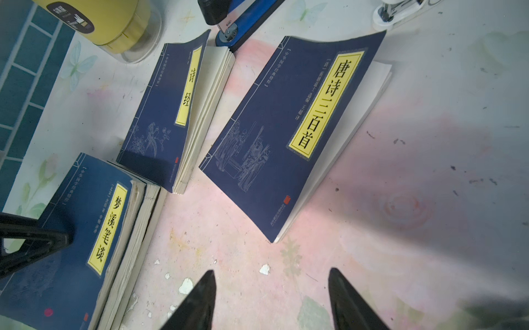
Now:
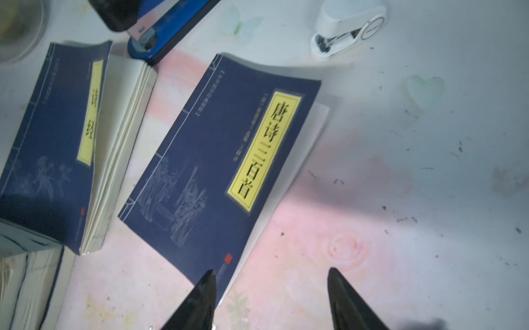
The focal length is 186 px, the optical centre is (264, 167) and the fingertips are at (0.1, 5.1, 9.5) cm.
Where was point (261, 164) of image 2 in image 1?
[322, 116]
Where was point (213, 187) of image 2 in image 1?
[276, 143]
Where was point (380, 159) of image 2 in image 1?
[450, 118]
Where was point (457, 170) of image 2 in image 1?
out of view
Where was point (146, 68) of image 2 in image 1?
[228, 53]
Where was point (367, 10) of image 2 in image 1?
out of view
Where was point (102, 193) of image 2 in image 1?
[190, 146]
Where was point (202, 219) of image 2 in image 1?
[265, 169]
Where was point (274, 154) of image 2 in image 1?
[334, 106]
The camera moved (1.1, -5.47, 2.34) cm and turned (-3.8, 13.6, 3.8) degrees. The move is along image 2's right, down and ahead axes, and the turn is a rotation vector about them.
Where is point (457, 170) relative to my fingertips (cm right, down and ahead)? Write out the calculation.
Same point in image 1: out of view, so can't triangulate
Depth by eye ≈ 16.5 cm
Right of the camera ≈ 17.3 cm
Down from the camera ≈ 0.2 cm
Offset = (right, down, depth) - fingertips = (17.3, 0.2, 16.5) - (0.1, 5.1, 9.5) = (17.2, -4.9, 7.0) cm
Between the fingers? no
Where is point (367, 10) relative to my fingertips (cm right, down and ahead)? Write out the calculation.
Same point in image 1: out of view, so can't triangulate
Depth by eye ≈ 15.5 cm
Right of the camera ≈ 8.6 cm
Down from the camera ≈ -12.3 cm
Offset = (right, down, depth) - fingertips = (8.6, -12.3, 15.5) - (0.1, 5.1, 9.5) = (8.5, -17.4, 6.0) cm
Between the fingers? no
